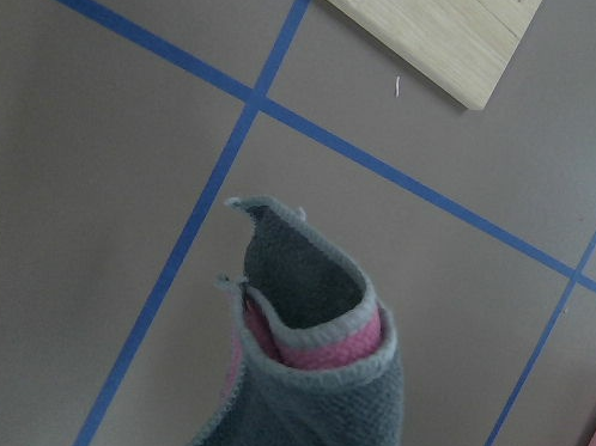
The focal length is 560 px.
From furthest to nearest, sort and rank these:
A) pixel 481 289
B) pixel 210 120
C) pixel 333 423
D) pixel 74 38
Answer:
pixel 481 289
pixel 210 120
pixel 74 38
pixel 333 423

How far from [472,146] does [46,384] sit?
1.177 feet

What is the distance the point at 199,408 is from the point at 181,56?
249 mm

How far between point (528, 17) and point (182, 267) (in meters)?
0.326

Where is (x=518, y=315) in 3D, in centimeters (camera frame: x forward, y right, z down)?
(53.8, 21.6, 9.0)

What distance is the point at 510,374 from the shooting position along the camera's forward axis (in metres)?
0.558

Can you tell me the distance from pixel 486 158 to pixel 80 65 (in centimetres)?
32.0

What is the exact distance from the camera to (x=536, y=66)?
460 millimetres

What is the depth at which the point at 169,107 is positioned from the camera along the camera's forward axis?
34.7 cm

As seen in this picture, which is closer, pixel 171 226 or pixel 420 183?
pixel 171 226

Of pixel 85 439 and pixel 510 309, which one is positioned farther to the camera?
pixel 510 309

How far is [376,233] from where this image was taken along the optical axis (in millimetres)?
439

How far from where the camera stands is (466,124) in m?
0.447

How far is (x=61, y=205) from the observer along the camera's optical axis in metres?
0.338

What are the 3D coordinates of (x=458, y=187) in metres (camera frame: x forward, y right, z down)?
(0.461, 0.135, -0.030)

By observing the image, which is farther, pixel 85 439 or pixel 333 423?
pixel 85 439

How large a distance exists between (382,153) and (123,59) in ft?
0.640

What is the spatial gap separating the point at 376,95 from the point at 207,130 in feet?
0.422

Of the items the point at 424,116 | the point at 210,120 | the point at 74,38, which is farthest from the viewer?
the point at 424,116

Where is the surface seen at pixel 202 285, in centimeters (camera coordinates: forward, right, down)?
(39.1, -6.6, 4.3)

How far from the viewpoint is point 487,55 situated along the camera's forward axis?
0.420 meters

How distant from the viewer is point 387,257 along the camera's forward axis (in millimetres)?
451

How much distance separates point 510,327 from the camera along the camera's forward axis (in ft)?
1.764
